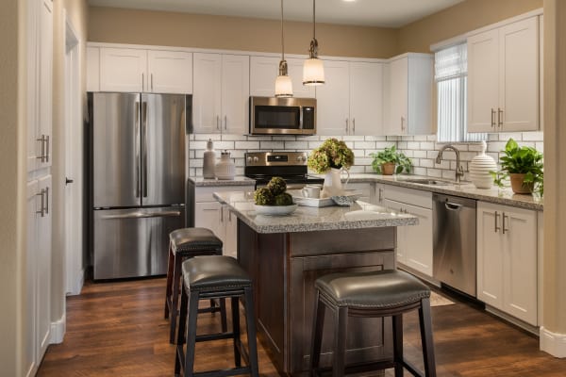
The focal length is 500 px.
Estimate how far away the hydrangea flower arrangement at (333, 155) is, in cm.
299.8
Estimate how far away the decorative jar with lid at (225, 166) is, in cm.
518.8
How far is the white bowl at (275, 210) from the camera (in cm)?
261.1
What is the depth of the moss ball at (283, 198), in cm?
263.3
